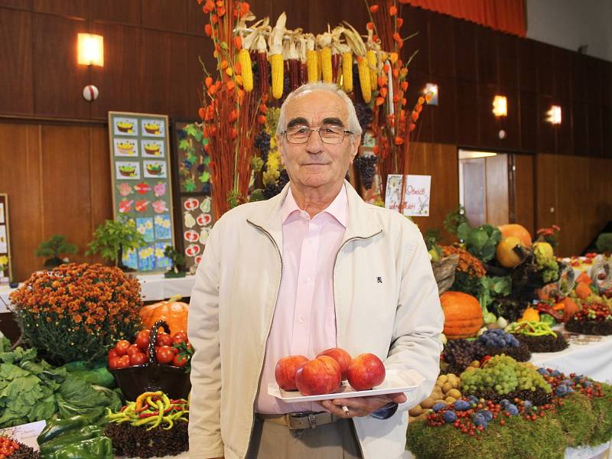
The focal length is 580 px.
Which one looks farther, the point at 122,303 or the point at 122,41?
the point at 122,41

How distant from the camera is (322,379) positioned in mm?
1229

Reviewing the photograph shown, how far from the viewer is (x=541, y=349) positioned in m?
2.97

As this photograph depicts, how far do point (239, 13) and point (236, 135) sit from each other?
21.7 inches

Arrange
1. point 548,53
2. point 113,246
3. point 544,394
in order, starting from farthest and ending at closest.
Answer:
1. point 548,53
2. point 113,246
3. point 544,394

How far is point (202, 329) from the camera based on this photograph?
1586mm

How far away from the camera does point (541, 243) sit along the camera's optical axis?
363cm

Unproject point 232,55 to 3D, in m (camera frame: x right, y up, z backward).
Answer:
(-0.34, 0.79, -2.64)

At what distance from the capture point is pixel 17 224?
6.33m

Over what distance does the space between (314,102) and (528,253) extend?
8.00 ft

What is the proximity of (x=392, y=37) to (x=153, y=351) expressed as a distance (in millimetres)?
2009

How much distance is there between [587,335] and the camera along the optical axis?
335 cm

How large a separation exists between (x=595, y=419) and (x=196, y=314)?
1661 millimetres

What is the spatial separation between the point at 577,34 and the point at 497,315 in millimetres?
11133

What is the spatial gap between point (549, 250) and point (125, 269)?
13.3ft

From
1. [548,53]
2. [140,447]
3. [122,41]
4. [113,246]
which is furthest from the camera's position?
[548,53]

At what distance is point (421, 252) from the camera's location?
1522mm

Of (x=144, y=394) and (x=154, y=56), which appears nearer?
(x=144, y=394)

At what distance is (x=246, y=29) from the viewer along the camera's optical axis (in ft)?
8.91

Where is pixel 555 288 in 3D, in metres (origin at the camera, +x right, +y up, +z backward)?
(1.65, -0.39, -3.83)

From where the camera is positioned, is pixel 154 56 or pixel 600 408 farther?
pixel 154 56

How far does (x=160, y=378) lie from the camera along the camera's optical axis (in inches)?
81.2

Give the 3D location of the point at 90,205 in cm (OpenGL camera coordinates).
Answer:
(-249, 28, -669)
